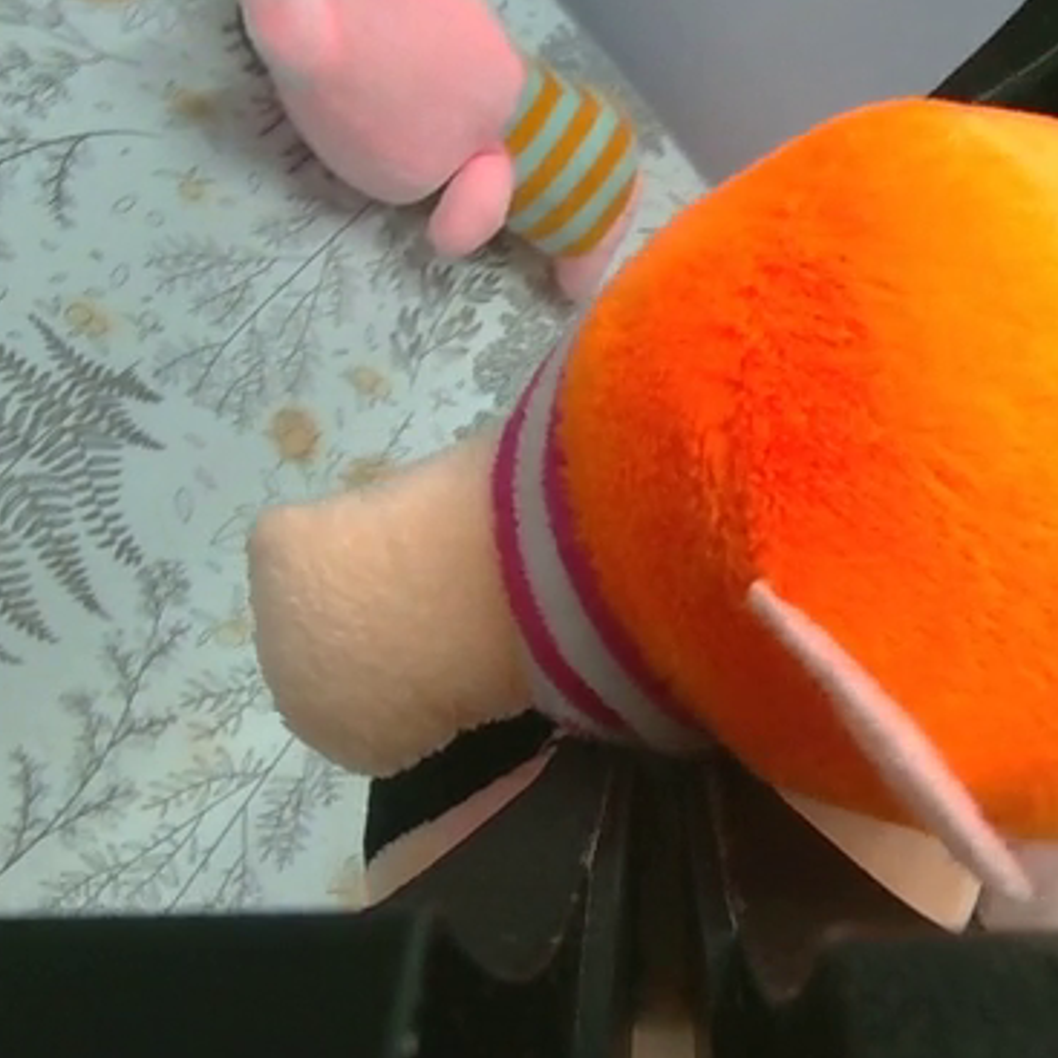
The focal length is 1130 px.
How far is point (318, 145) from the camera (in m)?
0.455
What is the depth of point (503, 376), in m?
0.516
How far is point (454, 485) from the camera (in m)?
0.115
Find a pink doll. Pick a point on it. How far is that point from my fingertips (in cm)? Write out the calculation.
Where the fingertips would meet: pixel (661, 721), depth ~ 14.9 cm
Pink doll: pixel (396, 67), depth ~ 43.6 cm
Forward = object depth - fingertip depth = 43.6 - 14.9 = 28.7 cm
Right of the fingertips ~ -10.6 cm
Down from the fingertips ~ -21.8 cm
Distance = sqrt(forward**2 + right**2 + down**2) = sqrt(28.7**2 + (-10.6)**2 + (-21.8)**2) = 37.6 cm
